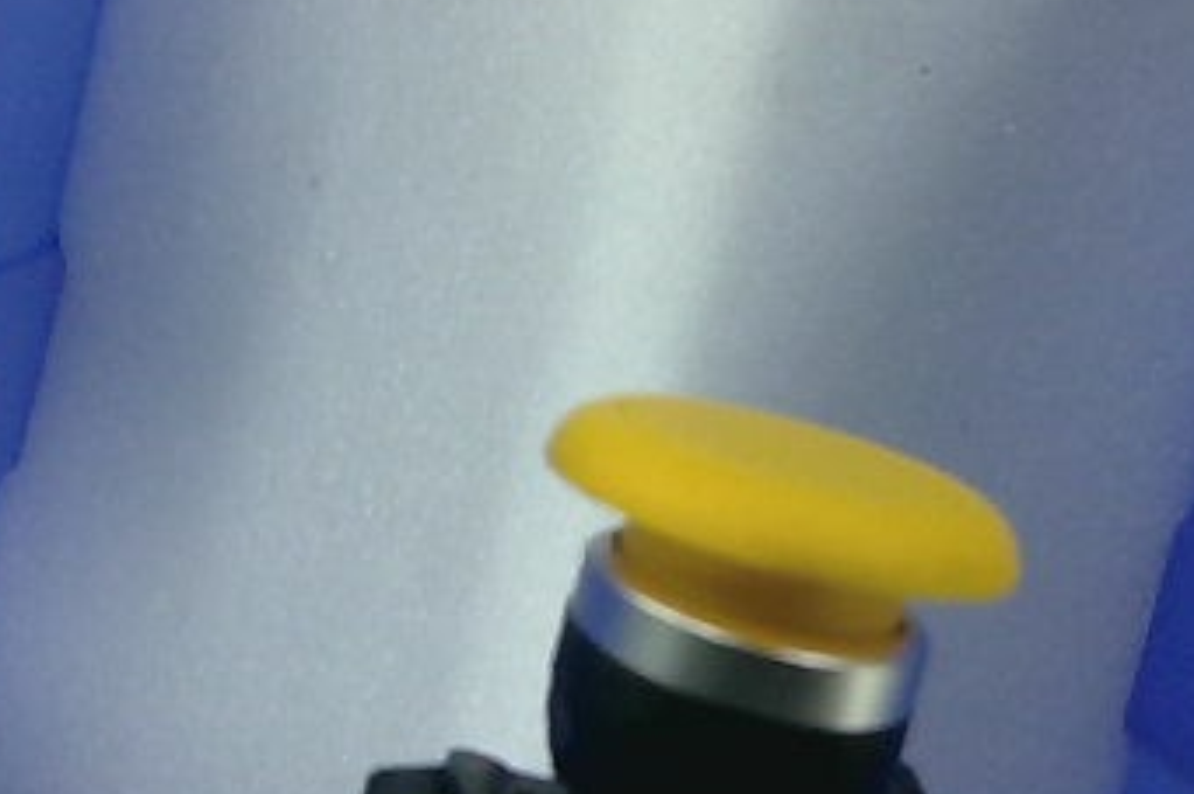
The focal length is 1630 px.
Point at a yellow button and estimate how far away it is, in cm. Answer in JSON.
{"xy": [786, 533], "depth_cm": 14.0}
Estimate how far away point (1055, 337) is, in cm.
24.2
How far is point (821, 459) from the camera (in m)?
0.154
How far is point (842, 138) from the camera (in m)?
0.239
